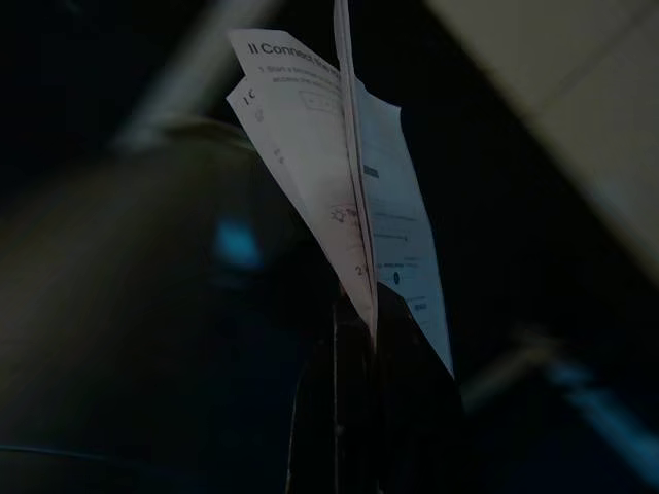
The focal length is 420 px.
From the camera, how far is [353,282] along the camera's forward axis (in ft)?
0.295

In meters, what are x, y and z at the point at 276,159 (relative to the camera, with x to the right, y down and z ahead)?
(-0.014, -0.022, 0.112)

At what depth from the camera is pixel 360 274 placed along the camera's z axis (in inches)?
3.54

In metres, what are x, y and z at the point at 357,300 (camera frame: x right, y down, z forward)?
(0.006, 0.012, 0.090)

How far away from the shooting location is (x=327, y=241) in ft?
0.314

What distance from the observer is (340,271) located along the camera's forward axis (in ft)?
0.298

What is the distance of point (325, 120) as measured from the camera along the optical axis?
11.8cm

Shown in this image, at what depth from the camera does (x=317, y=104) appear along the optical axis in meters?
0.121

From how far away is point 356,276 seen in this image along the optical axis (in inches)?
3.54

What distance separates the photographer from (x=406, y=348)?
0.245ft

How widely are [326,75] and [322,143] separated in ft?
0.111

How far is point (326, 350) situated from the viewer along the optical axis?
7.6cm

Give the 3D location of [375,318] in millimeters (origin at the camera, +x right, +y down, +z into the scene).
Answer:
(9, 15, 81)
